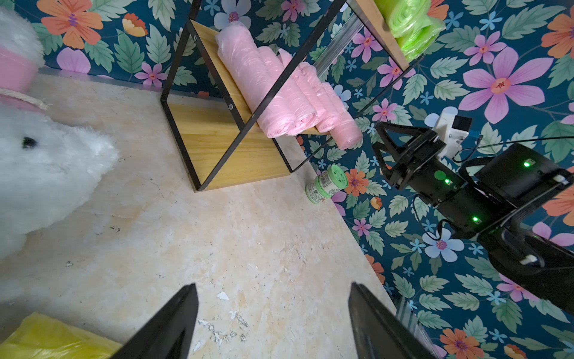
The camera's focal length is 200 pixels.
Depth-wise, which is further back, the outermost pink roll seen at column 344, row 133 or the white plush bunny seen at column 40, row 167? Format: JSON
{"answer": "outermost pink roll"}
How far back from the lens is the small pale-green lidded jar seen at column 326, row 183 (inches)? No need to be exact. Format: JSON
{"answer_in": 21}
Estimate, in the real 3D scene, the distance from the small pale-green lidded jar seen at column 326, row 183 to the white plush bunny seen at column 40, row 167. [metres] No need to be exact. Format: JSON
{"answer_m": 0.50}
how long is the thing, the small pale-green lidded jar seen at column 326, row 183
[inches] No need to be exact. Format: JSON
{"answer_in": 5}
